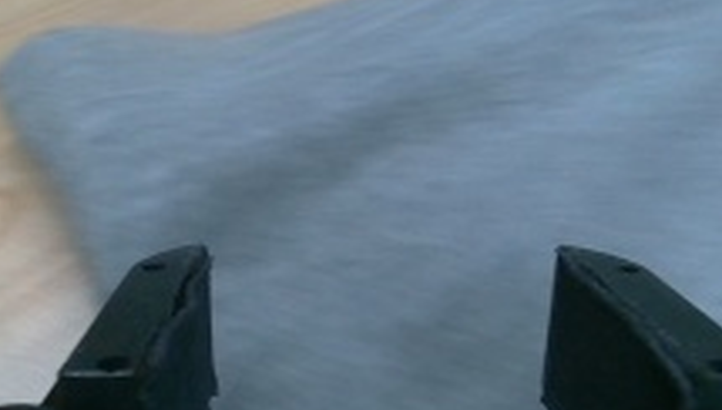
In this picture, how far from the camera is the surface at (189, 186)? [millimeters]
It's roughly 135 mm from the lens.

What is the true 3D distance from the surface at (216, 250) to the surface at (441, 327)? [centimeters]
I'd say 4.3 cm.

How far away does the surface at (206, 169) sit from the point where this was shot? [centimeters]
Estimated at 13.9 cm.

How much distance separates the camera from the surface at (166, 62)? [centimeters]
15.5 cm.

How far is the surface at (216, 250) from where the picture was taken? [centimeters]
About 12.3 cm from the camera.

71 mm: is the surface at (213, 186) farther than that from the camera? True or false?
true

